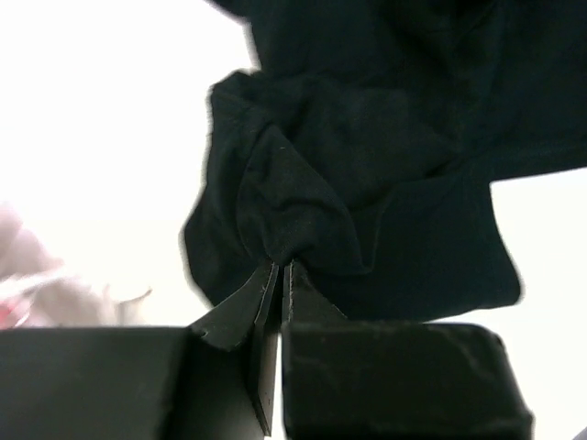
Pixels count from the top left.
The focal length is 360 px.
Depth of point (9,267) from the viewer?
Close to 31.0 cm.
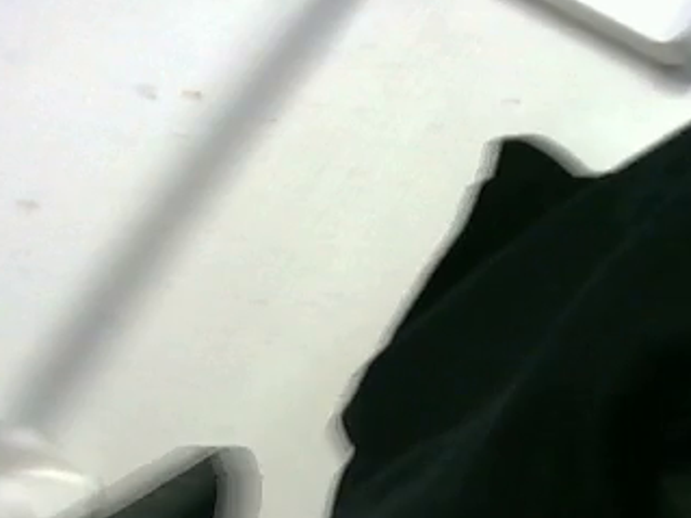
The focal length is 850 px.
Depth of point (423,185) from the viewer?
Close to 43.3 cm.
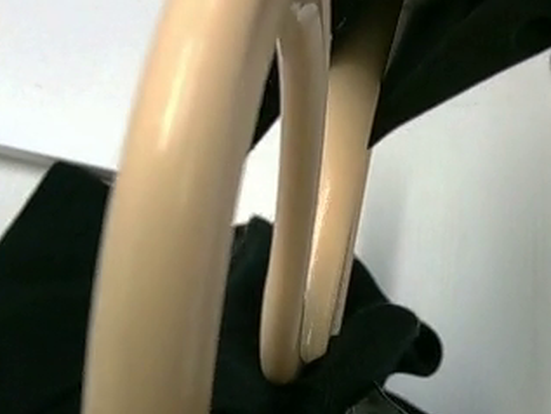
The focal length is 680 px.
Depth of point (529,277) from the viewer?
Close to 43.5 cm.
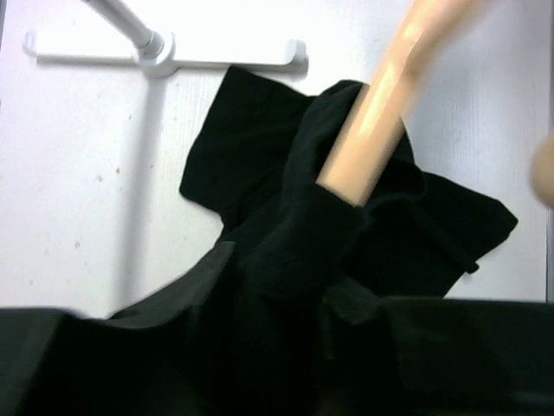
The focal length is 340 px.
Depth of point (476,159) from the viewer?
Close to 35.6 cm.
